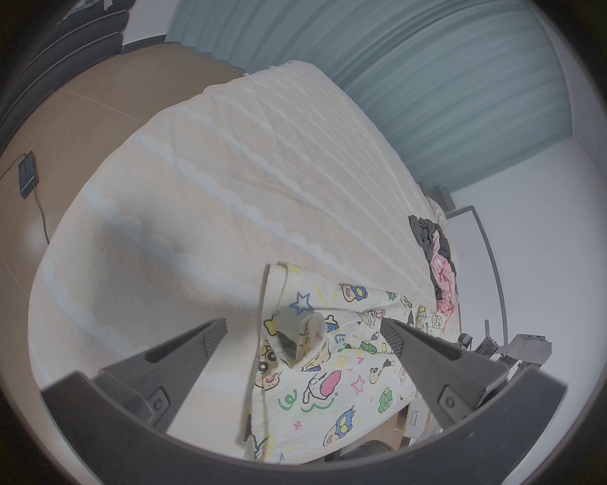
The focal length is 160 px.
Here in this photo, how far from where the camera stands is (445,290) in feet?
1.847

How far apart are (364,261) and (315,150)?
0.730ft

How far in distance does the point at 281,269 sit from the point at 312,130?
0.311 meters

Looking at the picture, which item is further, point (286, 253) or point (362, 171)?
point (362, 171)

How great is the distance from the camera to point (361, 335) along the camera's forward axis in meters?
0.185

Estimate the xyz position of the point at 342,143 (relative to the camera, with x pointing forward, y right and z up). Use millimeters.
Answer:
(388, 106, 263)

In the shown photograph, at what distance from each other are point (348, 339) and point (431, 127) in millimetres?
1784

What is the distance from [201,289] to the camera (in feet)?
0.372

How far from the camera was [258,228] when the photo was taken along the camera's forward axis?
0.166 metres

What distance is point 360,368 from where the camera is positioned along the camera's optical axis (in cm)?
16.3

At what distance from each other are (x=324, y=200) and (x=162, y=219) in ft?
0.682

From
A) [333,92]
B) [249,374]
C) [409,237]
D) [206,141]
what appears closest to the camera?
[249,374]

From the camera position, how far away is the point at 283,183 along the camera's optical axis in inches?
8.22

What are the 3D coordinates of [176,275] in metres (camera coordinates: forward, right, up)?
(0.105, -0.096, -0.025)

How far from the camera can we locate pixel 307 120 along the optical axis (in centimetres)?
31.6

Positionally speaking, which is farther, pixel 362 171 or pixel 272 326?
pixel 362 171

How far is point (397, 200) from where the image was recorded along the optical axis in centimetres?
53.1

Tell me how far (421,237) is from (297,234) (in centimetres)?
59.7

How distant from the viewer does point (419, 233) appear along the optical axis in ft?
1.809

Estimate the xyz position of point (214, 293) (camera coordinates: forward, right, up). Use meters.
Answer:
(0.119, -0.071, -0.041)

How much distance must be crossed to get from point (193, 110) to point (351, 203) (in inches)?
11.57

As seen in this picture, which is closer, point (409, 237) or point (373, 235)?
point (373, 235)

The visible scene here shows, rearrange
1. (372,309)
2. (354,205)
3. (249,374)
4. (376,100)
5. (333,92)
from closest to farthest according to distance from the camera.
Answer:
(249,374), (372,309), (354,205), (333,92), (376,100)
